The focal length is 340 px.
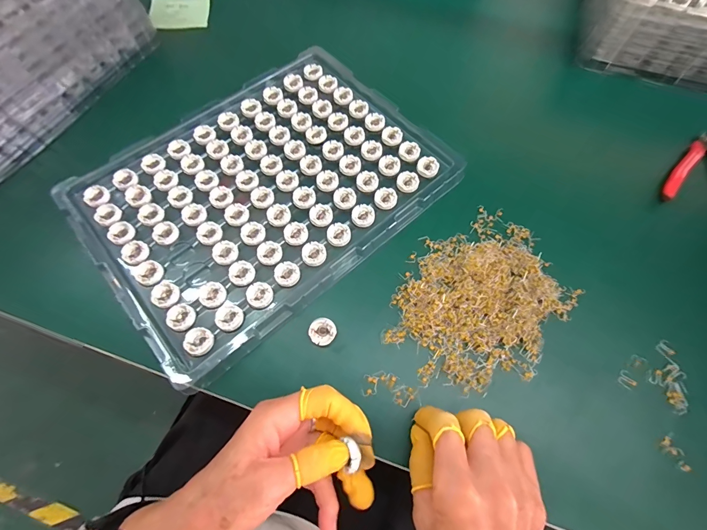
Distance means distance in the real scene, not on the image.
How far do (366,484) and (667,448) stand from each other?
241mm

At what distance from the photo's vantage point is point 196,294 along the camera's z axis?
30.7 cm

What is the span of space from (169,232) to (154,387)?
3.156 feet

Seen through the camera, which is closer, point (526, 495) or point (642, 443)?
point (526, 495)

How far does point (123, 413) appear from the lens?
1030 millimetres

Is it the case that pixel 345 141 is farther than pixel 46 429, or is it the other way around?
pixel 46 429

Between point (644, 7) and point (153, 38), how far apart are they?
599 millimetres

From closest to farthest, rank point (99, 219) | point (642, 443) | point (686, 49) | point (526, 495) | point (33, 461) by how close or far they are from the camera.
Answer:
point (526, 495) → point (642, 443) → point (99, 219) → point (686, 49) → point (33, 461)

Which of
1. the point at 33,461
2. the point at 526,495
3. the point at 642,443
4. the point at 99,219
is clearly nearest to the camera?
the point at 526,495

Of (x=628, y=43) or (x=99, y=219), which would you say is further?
(x=628, y=43)

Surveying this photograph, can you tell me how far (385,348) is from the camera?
0.298m

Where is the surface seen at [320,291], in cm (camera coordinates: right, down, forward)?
(-3.1, 2.5, 31.4)

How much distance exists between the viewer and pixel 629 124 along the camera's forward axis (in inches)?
18.82

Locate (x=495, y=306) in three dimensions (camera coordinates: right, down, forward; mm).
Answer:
(127, 37, 304)

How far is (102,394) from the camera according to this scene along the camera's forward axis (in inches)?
39.92

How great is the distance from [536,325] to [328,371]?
0.189m

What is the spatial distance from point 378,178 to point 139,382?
1088 mm

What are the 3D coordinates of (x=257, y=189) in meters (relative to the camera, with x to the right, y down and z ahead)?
(-0.100, -0.078, 0.352)

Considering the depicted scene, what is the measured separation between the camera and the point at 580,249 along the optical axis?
51.8cm

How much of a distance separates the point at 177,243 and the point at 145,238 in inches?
1.22

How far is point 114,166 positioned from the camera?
360 millimetres

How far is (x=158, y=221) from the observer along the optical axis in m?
0.336

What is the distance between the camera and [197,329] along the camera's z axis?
0.957 feet
